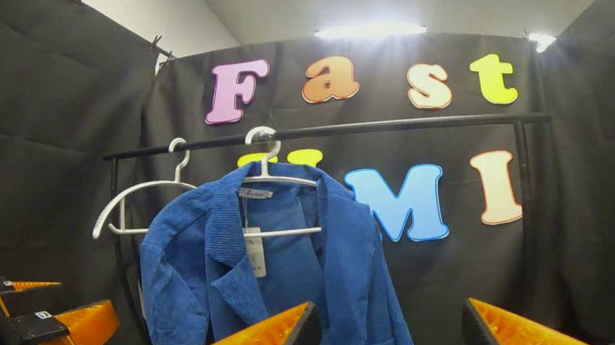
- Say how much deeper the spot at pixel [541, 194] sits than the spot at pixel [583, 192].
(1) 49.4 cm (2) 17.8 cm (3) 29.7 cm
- (2) 17.8 cm
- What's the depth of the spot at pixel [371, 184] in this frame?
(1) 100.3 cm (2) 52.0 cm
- (1) 100.3 cm
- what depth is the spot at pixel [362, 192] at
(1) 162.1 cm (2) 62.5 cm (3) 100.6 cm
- (3) 100.6 cm
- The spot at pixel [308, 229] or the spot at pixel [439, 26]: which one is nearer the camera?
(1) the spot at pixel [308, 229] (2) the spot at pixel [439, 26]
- (1) the spot at pixel [308, 229]
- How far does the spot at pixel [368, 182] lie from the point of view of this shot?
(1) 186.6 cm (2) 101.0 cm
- (2) 101.0 cm
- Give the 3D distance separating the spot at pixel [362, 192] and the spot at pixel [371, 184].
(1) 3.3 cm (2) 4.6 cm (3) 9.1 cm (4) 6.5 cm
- (2) 4.6 cm
